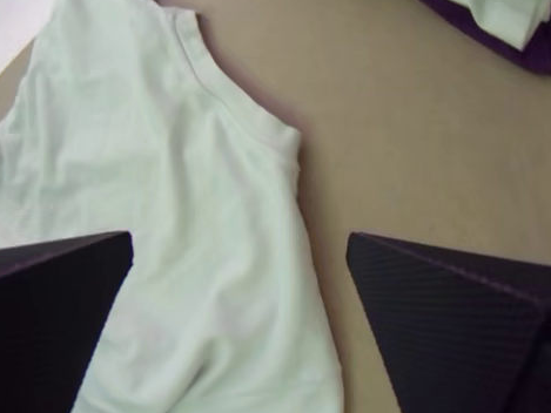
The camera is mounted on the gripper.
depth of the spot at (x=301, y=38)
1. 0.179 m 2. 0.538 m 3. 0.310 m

3.

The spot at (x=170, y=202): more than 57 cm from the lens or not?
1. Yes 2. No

2.

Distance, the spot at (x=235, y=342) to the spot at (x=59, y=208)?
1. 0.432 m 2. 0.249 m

2.

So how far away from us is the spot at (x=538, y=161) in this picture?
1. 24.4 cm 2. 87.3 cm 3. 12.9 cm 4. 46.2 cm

1.

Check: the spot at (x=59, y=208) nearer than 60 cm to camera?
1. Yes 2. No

1.

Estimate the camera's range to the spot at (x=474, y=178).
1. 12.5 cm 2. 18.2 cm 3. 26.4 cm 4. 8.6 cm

3.

